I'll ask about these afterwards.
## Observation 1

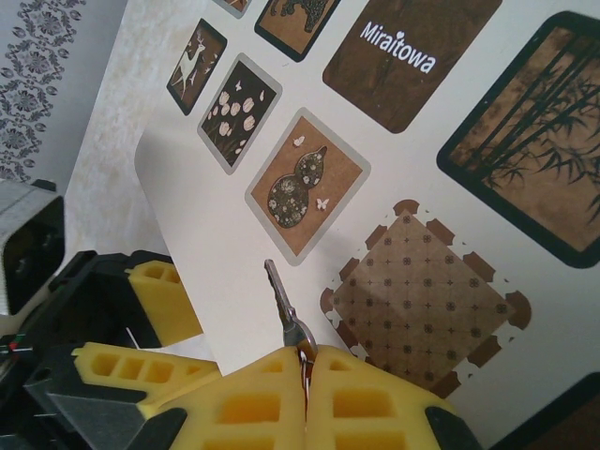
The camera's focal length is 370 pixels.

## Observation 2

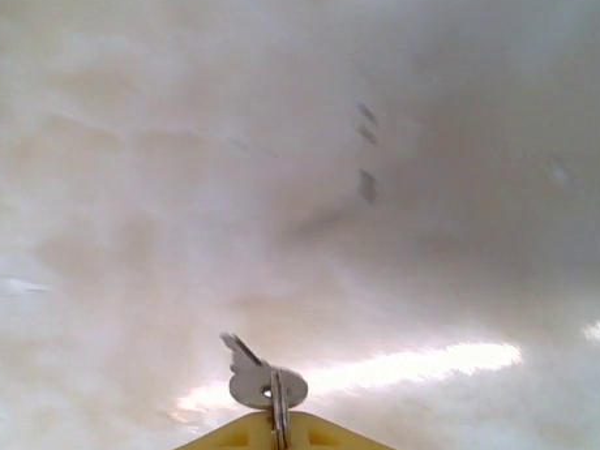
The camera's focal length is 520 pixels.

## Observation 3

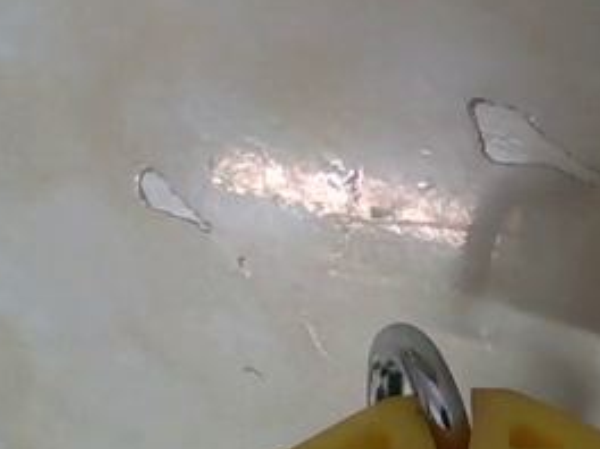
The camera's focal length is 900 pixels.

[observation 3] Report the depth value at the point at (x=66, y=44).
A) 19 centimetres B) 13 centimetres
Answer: B)
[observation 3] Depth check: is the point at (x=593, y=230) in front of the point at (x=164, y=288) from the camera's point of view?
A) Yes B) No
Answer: A)
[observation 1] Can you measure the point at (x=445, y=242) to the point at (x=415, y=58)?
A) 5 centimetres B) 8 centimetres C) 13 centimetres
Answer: A)
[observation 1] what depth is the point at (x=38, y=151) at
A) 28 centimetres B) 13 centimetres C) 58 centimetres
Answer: C)
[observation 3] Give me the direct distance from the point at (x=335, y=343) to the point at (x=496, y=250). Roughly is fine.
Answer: 3 centimetres.
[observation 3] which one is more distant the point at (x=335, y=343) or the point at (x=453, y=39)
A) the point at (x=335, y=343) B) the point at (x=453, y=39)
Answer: A)
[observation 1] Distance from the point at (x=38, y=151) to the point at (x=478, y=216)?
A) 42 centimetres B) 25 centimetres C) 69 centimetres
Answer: C)
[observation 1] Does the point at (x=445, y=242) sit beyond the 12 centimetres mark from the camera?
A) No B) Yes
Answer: A)
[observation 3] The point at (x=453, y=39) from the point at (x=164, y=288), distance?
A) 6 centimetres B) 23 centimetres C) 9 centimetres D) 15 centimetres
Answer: A)
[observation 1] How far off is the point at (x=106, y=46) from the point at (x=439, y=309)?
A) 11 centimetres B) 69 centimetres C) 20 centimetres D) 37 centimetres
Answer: B)
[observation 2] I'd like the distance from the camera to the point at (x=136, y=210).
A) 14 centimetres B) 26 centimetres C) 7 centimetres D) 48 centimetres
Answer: A)
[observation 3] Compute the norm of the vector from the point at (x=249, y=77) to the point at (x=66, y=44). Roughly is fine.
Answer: 3 centimetres.
